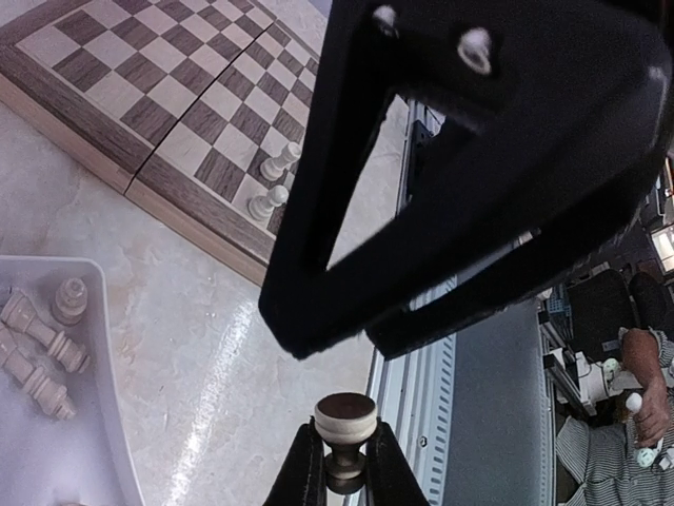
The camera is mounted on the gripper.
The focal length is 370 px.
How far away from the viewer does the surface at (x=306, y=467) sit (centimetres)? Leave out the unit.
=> 7.1
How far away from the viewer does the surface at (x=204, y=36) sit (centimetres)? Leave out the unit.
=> 26.2
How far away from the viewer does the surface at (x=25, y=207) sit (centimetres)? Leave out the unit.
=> 14.9
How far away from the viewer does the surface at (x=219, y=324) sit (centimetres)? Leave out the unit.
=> 21.8
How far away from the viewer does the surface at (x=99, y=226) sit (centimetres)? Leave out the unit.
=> 18.1
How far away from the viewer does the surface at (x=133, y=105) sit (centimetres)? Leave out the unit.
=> 19.3
